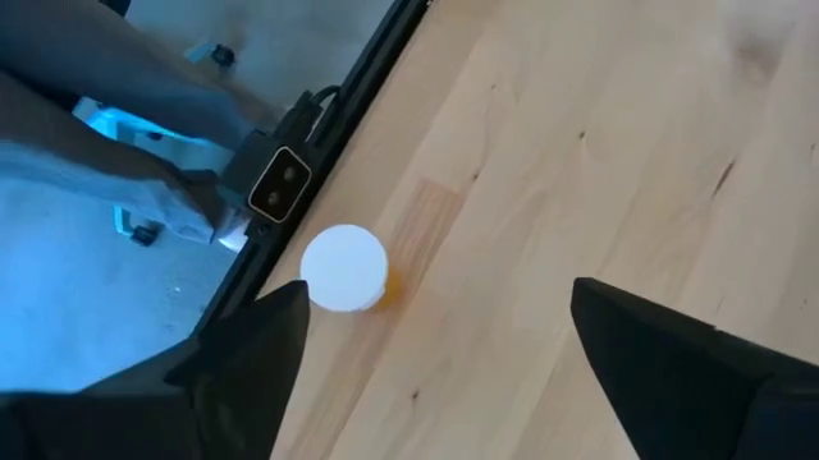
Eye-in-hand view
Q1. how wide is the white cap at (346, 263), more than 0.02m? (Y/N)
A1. Y

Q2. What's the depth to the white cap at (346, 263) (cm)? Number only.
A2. 21.0

